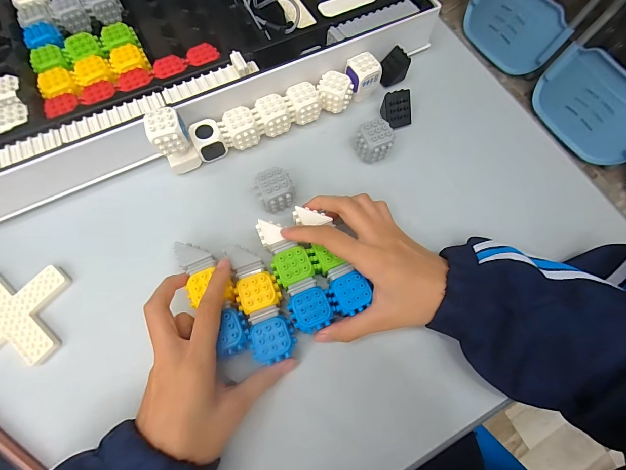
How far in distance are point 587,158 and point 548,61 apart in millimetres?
364

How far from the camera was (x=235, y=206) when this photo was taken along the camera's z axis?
33.5 cm

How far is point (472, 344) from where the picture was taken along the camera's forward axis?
250 mm

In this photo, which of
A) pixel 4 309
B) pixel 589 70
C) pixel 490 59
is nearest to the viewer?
pixel 4 309

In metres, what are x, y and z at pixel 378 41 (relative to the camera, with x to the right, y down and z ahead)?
(0.073, -0.216, 0.348)

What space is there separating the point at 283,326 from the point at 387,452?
138 mm

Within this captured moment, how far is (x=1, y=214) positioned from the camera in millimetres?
305

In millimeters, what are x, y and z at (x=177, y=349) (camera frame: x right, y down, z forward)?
(-98, 83, 226)

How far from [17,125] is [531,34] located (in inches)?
56.38

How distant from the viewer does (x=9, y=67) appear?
0.320 meters

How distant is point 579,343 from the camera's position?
24.0 centimetres

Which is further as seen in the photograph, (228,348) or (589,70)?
(589,70)

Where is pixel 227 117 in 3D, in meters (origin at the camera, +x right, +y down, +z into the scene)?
(-0.089, -0.122, 0.324)

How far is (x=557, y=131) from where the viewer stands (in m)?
1.120

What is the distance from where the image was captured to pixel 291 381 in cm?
27.0

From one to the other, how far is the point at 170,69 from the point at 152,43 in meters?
0.103

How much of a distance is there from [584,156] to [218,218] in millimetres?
1306

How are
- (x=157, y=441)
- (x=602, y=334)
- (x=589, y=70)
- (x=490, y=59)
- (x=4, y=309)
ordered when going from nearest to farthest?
(x=157, y=441) → (x=602, y=334) → (x=4, y=309) → (x=589, y=70) → (x=490, y=59)

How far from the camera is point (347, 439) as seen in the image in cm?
26.4

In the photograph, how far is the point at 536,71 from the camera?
1.121m

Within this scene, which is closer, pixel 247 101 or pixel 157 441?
pixel 157 441

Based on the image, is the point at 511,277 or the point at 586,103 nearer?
the point at 511,277

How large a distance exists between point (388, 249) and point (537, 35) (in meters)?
1.293
